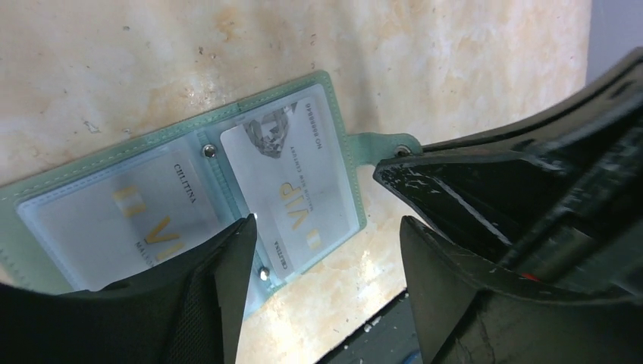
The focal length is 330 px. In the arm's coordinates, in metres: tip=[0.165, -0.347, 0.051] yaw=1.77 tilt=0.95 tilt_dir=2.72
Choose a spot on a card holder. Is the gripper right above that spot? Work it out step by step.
Card holder: at (45, 193)
Where the gripper would land: (284, 210)
Error right in the picture ≈ -0.097 m
Error up in the picture ≈ 0.020 m
Picture right, in the arm's axes = (cos(yaw), sin(yaw)) = (cos(1.77), sin(1.77)) = (-0.198, 0.980)
Picture up, in the arm's axes = (-sin(yaw), cos(yaw)) = (-0.980, -0.198)
Move = error right * picture right + error up * picture up = -0.097 * (-0.198, 0.980) + 0.020 * (-0.980, -0.198) = (0.000, -0.099) m
Goal = tip + move = (0.165, -0.347) + (0.000, -0.099) = (0.165, -0.446) m
Length of the move = sqrt(0.000^2 + (-0.099)^2) = 0.099 m
Lined up (within 0.02 m)? 0.099 >= 0.02, so no
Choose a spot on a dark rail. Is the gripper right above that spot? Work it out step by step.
Dark rail: at (379, 333)
Where the gripper would land: (284, 210)
Error right in the picture ≈ 0.087 m
Error up in the picture ≈ -0.113 m
Picture right, in the arm's axes = (cos(yaw), sin(yaw)) = (cos(1.77), sin(1.77)) = (-0.198, 0.980)
Picture up, in the arm's axes = (-sin(yaw), cos(yaw)) = (-0.980, -0.198)
Move = error right * picture right + error up * picture up = 0.087 * (-0.198, 0.980) + (-0.113) * (-0.980, -0.198) = (0.094, 0.108) m
Goal = tip + move = (0.165, -0.347) + (0.094, 0.108) = (0.259, -0.239) m
Length of the move = sqrt(0.094^2 + 0.108^2) = 0.143 m
Lined up (within 0.02 m)? 0.143 >= 0.02, so no
